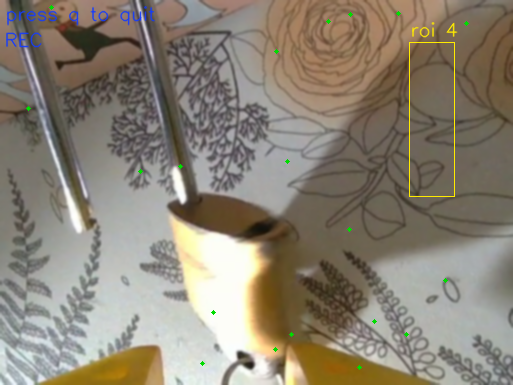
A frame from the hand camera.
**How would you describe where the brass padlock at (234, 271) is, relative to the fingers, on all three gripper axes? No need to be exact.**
0.00 m to the right, 0.02 m up, 0.00 m forward

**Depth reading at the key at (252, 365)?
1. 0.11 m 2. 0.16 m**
1

